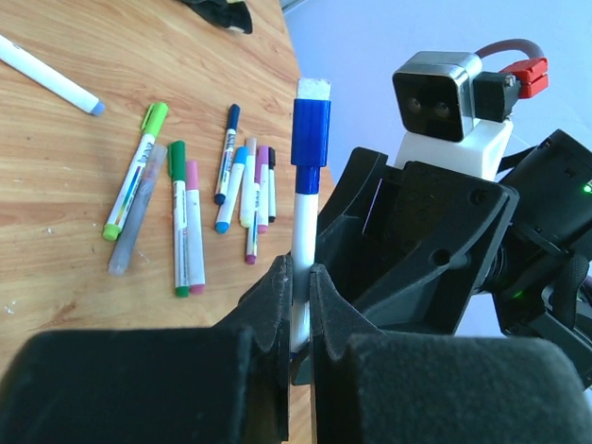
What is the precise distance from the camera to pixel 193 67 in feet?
1.328

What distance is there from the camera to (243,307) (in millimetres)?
96

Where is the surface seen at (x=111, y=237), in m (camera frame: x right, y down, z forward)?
(-0.125, 0.011, 0.252)

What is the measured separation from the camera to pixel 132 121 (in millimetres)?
307

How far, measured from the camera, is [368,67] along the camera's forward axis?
0.697m

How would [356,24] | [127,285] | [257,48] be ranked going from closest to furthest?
[127,285]
[257,48]
[356,24]

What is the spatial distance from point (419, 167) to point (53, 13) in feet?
0.932

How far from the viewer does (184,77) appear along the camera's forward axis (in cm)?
38.6

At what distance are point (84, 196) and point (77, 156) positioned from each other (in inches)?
1.14

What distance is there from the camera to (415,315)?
178mm

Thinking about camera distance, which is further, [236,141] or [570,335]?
[236,141]

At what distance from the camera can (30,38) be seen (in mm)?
252

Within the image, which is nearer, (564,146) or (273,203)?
(564,146)

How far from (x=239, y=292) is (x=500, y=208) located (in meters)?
0.257

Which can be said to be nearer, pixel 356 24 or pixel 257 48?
pixel 257 48

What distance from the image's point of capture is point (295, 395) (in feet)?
0.278

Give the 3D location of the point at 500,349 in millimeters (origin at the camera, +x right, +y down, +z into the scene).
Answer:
(19, 12, 34)

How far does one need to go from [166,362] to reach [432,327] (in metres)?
0.172

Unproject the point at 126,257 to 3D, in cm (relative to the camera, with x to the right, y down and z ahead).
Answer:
(-11.5, 2.4, 25.3)

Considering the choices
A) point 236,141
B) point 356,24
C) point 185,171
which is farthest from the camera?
point 356,24

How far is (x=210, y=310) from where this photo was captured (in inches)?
12.53

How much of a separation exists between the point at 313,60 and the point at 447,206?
0.647 m

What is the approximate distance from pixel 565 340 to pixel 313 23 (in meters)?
0.720
